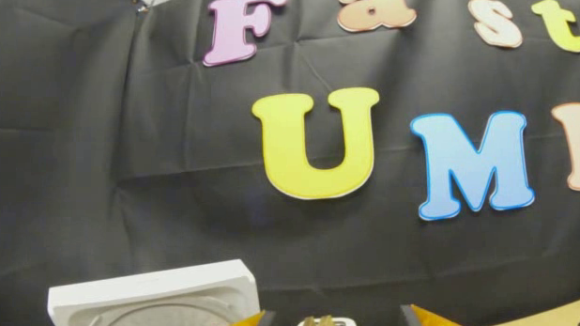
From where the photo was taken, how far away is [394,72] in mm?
832

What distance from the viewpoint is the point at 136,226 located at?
0.906 m

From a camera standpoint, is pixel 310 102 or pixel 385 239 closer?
pixel 385 239

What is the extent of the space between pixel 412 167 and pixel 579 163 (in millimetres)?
606

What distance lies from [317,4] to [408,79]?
455 mm

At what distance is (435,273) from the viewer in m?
0.725

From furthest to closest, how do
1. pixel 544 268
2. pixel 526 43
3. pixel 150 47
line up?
pixel 150 47 > pixel 526 43 > pixel 544 268

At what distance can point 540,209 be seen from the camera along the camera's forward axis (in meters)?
0.660

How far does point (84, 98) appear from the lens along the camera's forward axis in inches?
32.62

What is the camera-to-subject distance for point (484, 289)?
2.214 feet

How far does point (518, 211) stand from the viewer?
68.0 cm

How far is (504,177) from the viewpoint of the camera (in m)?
0.705

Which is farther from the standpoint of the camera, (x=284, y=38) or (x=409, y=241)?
(x=284, y=38)

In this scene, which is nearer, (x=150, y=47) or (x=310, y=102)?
(x=310, y=102)

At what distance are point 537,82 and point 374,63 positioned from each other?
0.561 m

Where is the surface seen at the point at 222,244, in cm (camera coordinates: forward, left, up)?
(85.7, 20.7, -27.4)

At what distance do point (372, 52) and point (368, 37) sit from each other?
0.219ft

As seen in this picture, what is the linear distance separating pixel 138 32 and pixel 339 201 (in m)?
1.133

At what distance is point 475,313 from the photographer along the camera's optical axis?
0.671m

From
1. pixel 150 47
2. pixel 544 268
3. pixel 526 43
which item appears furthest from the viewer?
pixel 150 47

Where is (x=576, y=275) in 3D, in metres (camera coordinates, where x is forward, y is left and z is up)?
(0.582, -0.944, -0.417)

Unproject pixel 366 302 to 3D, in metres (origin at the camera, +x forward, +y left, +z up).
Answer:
(0.760, -0.212, -0.460)

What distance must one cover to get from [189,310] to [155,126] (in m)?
0.813
